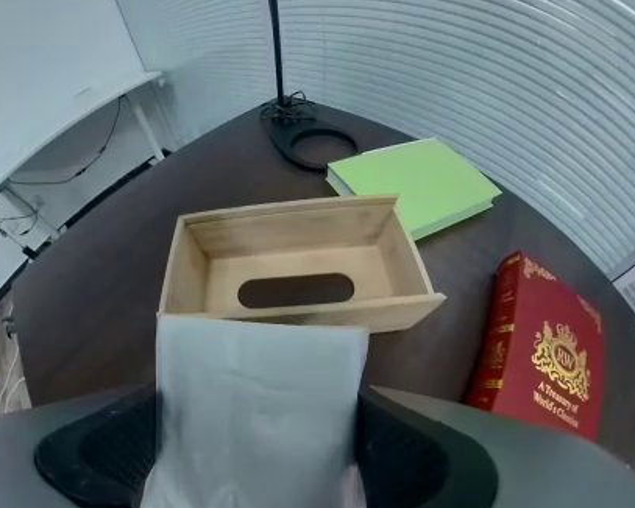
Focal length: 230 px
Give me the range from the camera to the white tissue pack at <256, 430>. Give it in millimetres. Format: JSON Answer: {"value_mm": 65}
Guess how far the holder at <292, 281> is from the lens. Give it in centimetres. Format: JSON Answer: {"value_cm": 26.8}
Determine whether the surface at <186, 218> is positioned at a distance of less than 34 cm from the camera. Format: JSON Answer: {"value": true}
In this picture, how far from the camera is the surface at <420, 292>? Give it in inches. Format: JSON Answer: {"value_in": 8.6}
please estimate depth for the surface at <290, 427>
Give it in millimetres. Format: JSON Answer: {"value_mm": 67}
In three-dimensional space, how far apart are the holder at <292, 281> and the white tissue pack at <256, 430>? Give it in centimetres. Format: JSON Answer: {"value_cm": 20.5}
